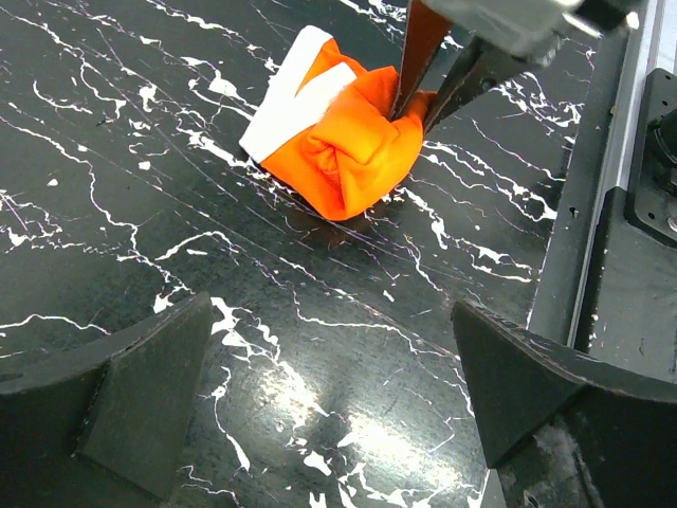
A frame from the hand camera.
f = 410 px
Input: Is the spot at pixel <658, 372> nearer the camera than the spot at pixel <279, 385> is?
(A) No
(B) Yes
Output: (A)
Input: depth of the underwear seen at <339, 148>
(A) 0.229 meters
(B) 0.346 meters
(C) 0.796 meters
(D) 0.525 meters
Output: (A)
Input: Which object lies further away from the lens, the spot at pixel <107, 264> or the spot at pixel <353, 89>?
(A) the spot at pixel <353, 89>
(B) the spot at pixel <107, 264>
Output: (A)
Input: How distant is the spot at pixel <212, 373> from the underwear seen at <339, 148>?
(A) 0.137 meters
(B) 0.088 meters
Output: (A)
Input: From the camera, how far is the spot at pixel <193, 38>?
(A) 0.945 meters
(B) 0.525 meters
(C) 0.292 meters
Output: (C)
Input: In terms of depth, which comes first from the camera: the spot at pixel <212, 373> or the spot at pixel <451, 223>?
(A) the spot at pixel <451, 223>
(B) the spot at pixel <212, 373>
Output: (B)
Input: The spot at pixel <451, 223> to the spot at pixel <353, 89>, how far?
(A) 0.108 meters
(B) 0.037 meters
(C) 0.063 meters
Output: (A)
Input: I need the actual distance from the spot at pixel <193, 38> to the spot at pixel <107, 264>, not the on-screen one.
(A) 0.177 meters
(B) 0.541 meters
(C) 0.309 meters
(D) 0.945 meters
Output: (A)
